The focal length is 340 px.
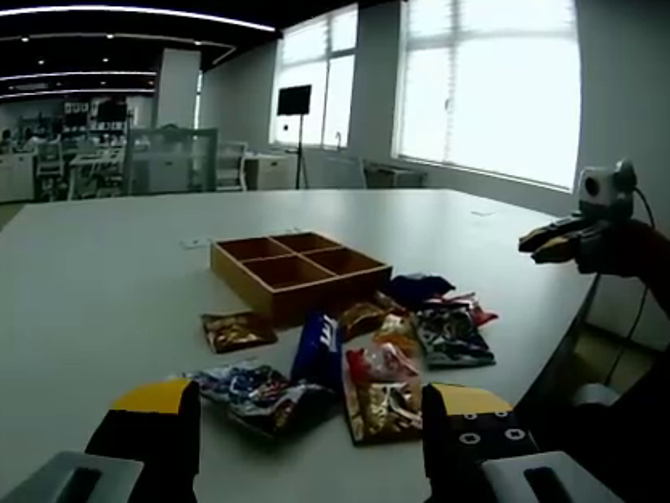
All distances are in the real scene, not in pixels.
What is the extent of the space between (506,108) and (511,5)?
91.6 centimetres

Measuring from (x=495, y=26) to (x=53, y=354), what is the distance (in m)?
3.12

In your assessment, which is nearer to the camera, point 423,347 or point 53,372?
point 53,372

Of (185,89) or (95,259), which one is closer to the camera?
(95,259)

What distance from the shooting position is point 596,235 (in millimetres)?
322

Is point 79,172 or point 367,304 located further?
point 79,172

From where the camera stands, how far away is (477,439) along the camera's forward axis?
0.244 ft

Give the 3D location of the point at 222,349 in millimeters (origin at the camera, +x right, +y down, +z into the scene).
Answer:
(-113, 102, 323)

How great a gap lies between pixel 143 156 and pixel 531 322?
4.933 feet

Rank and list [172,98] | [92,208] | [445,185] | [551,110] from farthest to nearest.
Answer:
[172,98] > [445,185] > [551,110] > [92,208]

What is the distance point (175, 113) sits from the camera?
4.74 metres

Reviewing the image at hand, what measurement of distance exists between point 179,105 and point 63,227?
16.697 feet

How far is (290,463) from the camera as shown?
206 millimetres

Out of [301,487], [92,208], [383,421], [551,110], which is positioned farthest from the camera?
[551,110]

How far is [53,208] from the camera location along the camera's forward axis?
0.76 m

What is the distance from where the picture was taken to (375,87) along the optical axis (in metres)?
3.10

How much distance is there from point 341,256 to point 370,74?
315.0 centimetres

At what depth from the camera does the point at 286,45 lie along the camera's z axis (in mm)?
4112

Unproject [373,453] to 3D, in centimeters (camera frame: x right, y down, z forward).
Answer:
(3.2, 15.4, 22.3)

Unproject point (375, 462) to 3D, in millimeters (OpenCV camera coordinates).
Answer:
(33, 156, 215)

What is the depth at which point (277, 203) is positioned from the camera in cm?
109.6

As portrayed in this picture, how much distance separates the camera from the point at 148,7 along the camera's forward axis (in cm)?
266.2

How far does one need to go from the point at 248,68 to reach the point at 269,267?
211.46 inches
